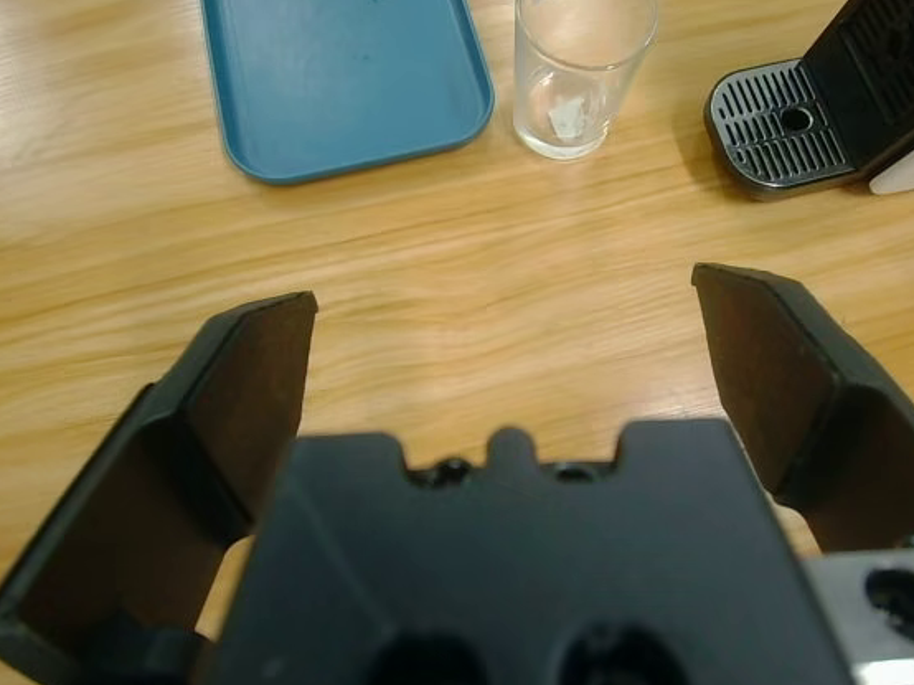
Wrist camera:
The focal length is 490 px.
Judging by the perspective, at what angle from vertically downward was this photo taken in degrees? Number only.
12

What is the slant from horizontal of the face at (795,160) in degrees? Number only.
1

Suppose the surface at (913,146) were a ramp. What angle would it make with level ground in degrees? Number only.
88

